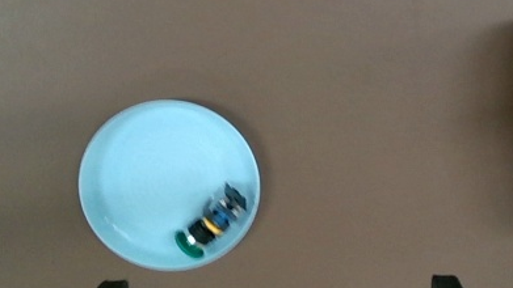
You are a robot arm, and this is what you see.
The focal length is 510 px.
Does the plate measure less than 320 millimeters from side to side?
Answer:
yes
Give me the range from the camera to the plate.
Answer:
The depth is 541 millimeters.
